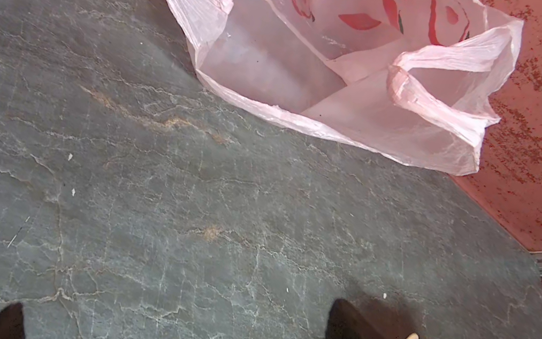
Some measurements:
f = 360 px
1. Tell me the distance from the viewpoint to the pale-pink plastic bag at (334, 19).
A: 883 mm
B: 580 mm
B
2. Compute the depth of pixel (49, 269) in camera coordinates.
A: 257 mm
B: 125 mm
A
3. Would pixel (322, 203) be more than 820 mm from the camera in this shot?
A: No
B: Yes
A
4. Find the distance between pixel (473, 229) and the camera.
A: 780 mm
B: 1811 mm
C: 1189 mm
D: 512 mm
A
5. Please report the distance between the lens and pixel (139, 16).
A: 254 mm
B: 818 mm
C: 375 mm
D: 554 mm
C
